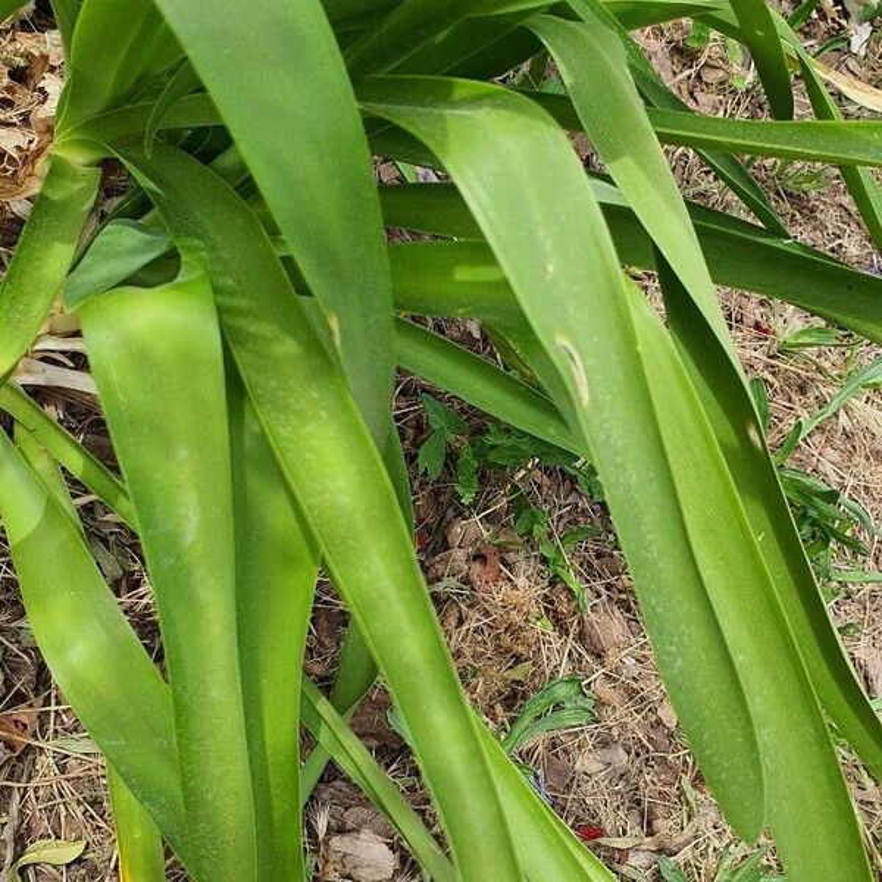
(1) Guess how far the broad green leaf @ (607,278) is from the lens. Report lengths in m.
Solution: 0.715
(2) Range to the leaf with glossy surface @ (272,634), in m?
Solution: 0.833
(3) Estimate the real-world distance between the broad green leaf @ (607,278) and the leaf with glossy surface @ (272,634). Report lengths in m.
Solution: 0.260
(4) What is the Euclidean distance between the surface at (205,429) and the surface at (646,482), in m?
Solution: 0.214
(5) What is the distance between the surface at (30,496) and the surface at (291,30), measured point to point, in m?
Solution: 0.366
